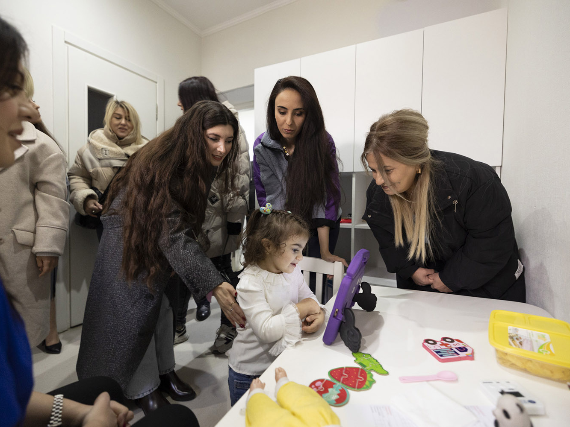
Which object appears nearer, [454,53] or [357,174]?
[454,53]

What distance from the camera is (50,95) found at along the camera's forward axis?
2094mm

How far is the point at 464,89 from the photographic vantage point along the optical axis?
1.76 m

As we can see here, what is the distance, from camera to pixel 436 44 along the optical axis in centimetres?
182

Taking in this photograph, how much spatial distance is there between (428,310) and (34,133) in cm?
183

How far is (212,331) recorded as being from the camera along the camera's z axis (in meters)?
2.31

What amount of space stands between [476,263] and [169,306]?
4.35 feet

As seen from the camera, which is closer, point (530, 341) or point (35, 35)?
point (530, 341)

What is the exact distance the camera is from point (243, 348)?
1.06 metres

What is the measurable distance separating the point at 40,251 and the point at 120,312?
2.23 feet

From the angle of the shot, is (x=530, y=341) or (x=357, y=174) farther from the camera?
(x=357, y=174)

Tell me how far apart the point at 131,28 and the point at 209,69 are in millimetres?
887

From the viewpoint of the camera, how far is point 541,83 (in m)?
1.14

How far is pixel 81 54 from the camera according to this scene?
7.45 ft

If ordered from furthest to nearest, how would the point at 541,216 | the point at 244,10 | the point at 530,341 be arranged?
1. the point at 244,10
2. the point at 541,216
3. the point at 530,341

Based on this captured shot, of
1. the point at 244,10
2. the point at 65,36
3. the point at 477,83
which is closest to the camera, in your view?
the point at 477,83

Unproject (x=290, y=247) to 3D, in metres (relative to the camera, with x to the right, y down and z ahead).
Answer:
(0.02, 0.12, 1.06)

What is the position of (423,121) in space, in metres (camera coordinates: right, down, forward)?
(0.51, -0.34, 1.15)

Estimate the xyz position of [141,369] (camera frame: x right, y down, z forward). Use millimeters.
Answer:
(-613, 666, 1293)

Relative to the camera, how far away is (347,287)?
31.1 inches

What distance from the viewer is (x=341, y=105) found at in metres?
2.15

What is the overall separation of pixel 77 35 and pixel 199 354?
2.47 metres

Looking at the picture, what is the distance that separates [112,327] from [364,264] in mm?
947
